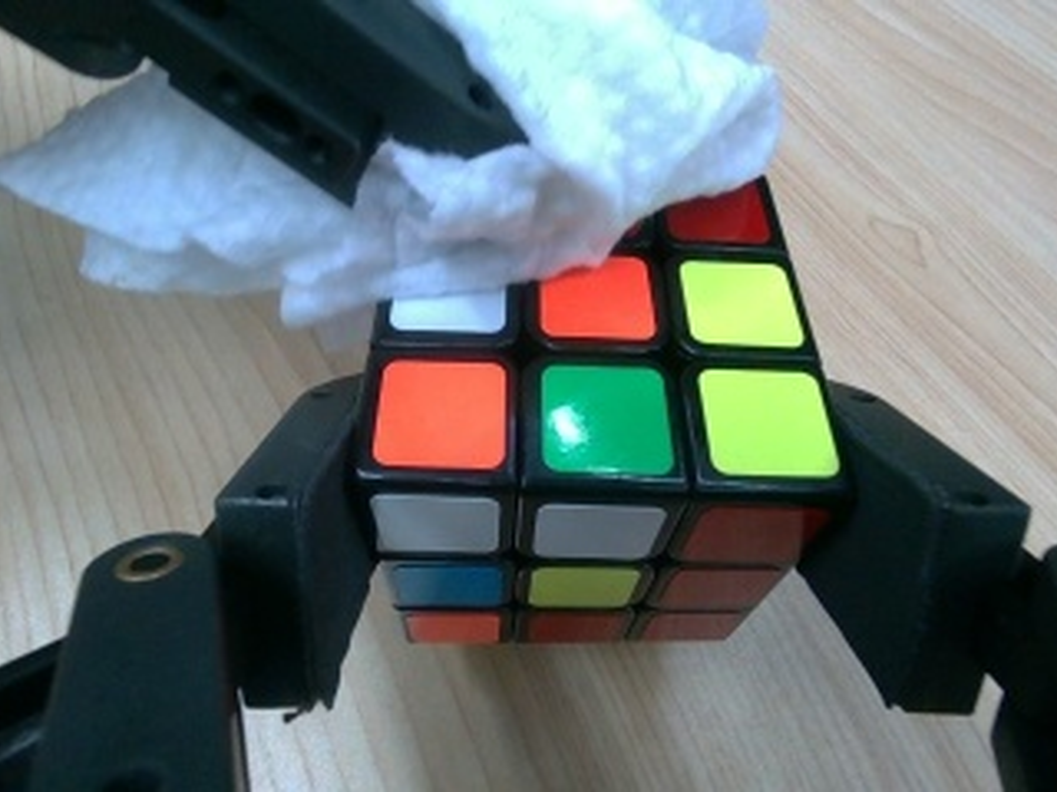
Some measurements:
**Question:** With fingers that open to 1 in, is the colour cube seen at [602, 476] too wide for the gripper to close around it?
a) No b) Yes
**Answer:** b)

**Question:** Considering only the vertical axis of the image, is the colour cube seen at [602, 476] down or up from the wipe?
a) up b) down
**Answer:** b)

